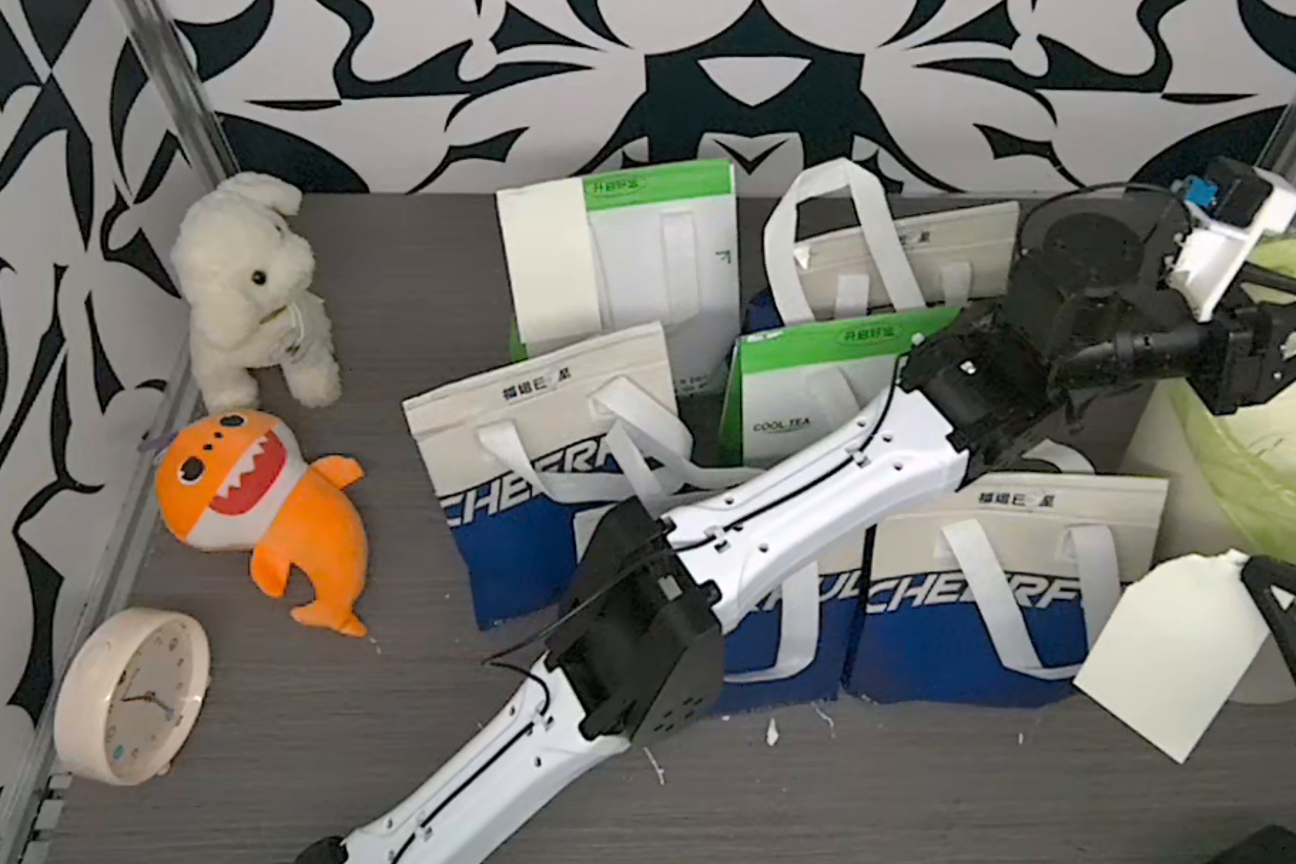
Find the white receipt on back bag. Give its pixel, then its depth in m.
(546, 228), 0.901 m
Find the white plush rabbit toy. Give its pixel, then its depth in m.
(241, 268), 0.925 m
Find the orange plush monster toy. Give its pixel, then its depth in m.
(228, 481), 0.904 m
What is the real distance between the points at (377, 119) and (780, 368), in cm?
64.2
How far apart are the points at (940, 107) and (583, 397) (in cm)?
60.0
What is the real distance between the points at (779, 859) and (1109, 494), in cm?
36.6
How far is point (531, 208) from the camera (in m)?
0.89
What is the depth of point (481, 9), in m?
1.10
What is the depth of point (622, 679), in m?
0.60
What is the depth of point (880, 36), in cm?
114.1
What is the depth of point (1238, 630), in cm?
57.0
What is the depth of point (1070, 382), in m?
0.68
